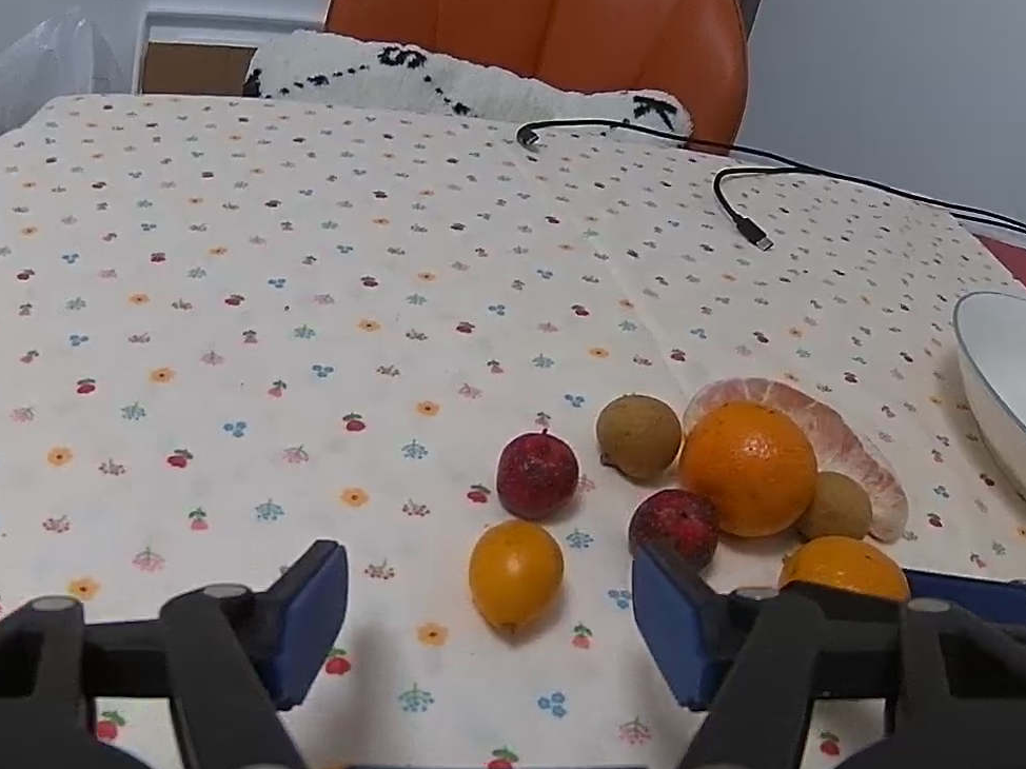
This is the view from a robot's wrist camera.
Check whether the width of the small yellow-orange fruit seen at (516, 576) is under 40 millimeters.

yes

how far away is the small yellow-orange fruit seen at (516, 576) from the camera in this shot

187 millimeters or so.

